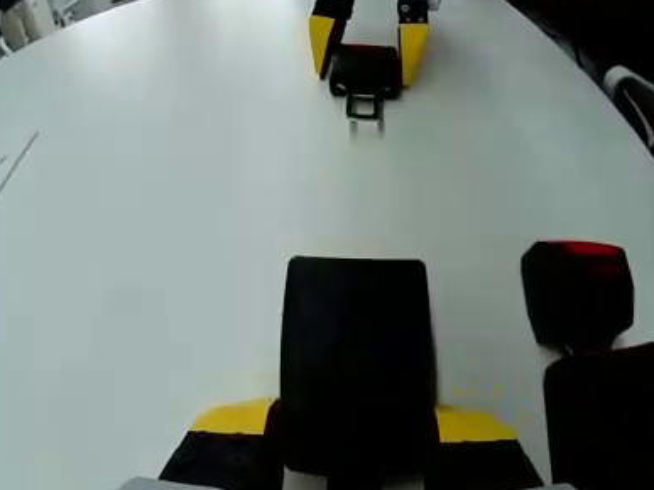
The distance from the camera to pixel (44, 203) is 0.19m.
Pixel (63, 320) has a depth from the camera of 0.15m.
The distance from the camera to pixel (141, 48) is 0.33m.
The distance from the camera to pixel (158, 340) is 0.14m.
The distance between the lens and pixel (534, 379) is 0.12m.
